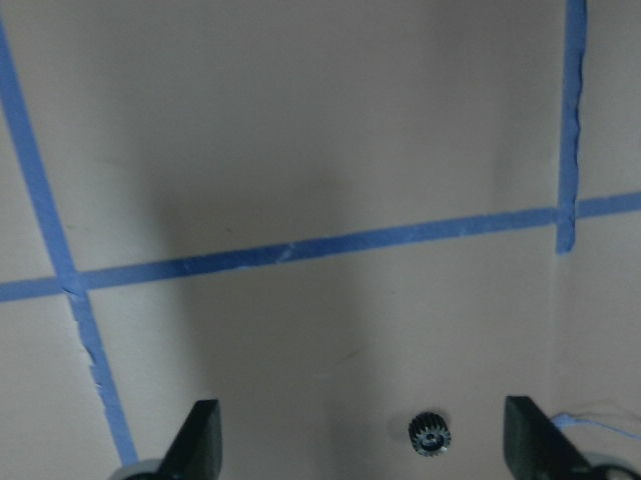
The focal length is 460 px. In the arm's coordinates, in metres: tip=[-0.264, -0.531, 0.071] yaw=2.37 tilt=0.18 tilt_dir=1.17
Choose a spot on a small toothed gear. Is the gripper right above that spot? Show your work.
Small toothed gear: at (431, 437)
Spot straight below the gripper: (337, 310)
Gap right in the picture ~ 0.052 m
Gap up in the picture ~ -0.081 m
Picture right, in the arm's axes = (cos(yaw), sin(yaw)) = (cos(2.37), sin(2.37)) = (-0.717, 0.697)
Picture up, in the arm's axes = (-sin(yaw), cos(yaw)) = (-0.697, -0.717)
Move = gap right * picture right + gap up * picture up = 0.052 * (-0.717, 0.697) + (-0.081) * (-0.697, -0.717) = (0.019, 0.094) m
Target = tip + move = (-0.264, -0.531) + (0.019, 0.094) = (-0.245, -0.437) m
Length of the move = sqrt(0.019**2 + 0.094**2) = 0.096 m
Lined up (within 0.02 m)? 0.096 >= 0.02, so no
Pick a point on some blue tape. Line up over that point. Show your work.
Blue tape: at (21, 130)
Spot straight below the gripper: (337, 310)
Gap right in the picture ~ -0.138 m
Gap up in the picture ~ 0.093 m
Picture right, in the arm's axes = (cos(yaw), sin(yaw)) = (cos(2.37), sin(2.37)) = (-0.717, 0.697)
Picture up, in the arm's axes = (-sin(yaw), cos(yaw)) = (-0.697, -0.717)
Move = gap right * picture right + gap up * picture up = -0.138 * (-0.717, 0.697) + 0.093 * (-0.697, -0.717) = (0.034, -0.163) m
Target = tip + move = (-0.264, -0.531) + (0.034, -0.163) = (-0.230, -0.694) m
Length of the move = sqrt(0.034**2 + (-0.163)**2) = 0.167 m
Already lined up (within 0.02 m)? 0.167 >= 0.02, so no
